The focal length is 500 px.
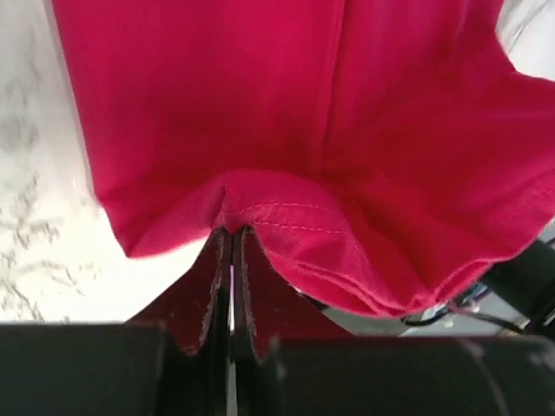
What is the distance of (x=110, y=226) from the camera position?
19.1 cm

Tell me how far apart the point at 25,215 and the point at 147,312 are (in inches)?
4.09

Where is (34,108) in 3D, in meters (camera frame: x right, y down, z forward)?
(-0.074, -0.030, 0.144)

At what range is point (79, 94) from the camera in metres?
0.149

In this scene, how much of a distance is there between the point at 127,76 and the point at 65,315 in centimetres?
10.9

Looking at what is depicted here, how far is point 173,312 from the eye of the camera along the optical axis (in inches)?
3.30

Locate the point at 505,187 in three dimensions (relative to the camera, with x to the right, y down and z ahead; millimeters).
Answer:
(87, -8, 196)

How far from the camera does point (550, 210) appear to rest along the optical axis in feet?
0.642

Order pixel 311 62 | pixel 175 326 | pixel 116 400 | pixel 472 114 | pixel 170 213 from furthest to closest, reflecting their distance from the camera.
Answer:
pixel 472 114, pixel 311 62, pixel 170 213, pixel 175 326, pixel 116 400

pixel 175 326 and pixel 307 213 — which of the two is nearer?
pixel 175 326

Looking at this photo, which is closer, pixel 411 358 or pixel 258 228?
pixel 411 358

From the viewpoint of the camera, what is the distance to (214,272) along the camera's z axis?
4.14 inches

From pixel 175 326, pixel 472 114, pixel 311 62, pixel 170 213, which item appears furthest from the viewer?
pixel 472 114

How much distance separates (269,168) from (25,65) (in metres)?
0.108

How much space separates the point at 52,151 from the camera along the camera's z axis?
15.6 centimetres

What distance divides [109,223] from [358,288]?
0.096 meters

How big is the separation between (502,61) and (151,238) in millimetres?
184

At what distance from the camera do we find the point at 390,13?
0.206m

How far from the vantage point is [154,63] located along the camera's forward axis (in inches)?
6.26

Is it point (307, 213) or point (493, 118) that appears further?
point (493, 118)

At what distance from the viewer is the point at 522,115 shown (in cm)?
20.4

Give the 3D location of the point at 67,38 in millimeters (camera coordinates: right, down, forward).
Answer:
(-61, -49, 137)

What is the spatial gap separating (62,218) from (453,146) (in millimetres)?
160
